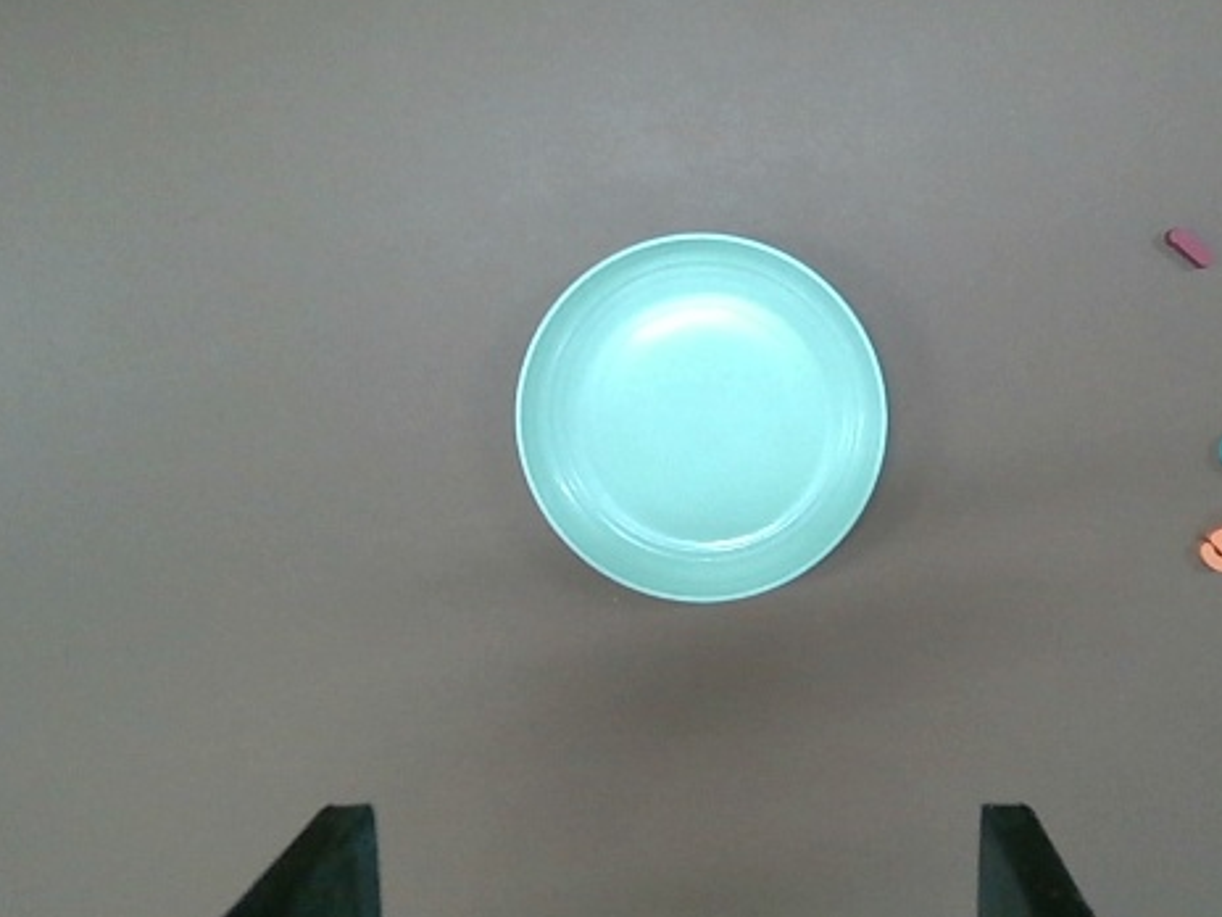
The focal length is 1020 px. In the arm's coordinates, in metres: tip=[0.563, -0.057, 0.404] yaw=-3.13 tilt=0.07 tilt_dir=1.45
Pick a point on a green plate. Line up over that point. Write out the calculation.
Green plate: pixel (699, 401)
Where the gripper would land: (734, 438)
Gap right in the picture ~ -0.019 m
Gap up in the picture ~ 0.020 m
Picture right, in the arm's axes = (cos(yaw), sin(yaw)) = (cos(-3.13), sin(-3.13)) = (-1.000, -0.012)
Picture up, in the arm's axes = (-sin(yaw), cos(yaw)) = (0.012, -1.000)
Move = gap right * picture right + gap up * picture up = -0.019 * (-1.000, -0.012) + 0.020 * (0.012, -1.000) = (0.019, -0.020) m
Target = tip + move = (0.563, -0.057) + (0.019, -0.020) = (0.582, -0.077) m
Distance to move = sqrt(0.019**2 + (-0.020)**2) = 0.028 m
Already lined up (within 0.02 m)? 0.028 >= 0.02, so no
